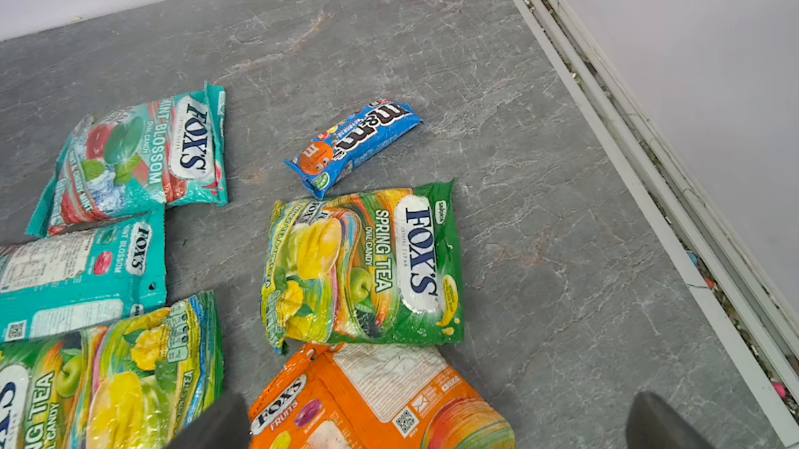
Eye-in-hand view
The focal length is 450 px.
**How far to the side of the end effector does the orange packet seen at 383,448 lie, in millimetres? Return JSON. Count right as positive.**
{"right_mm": -28}

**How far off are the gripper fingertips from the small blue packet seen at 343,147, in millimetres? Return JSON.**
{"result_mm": 307}

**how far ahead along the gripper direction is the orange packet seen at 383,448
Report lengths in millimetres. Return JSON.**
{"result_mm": 97}

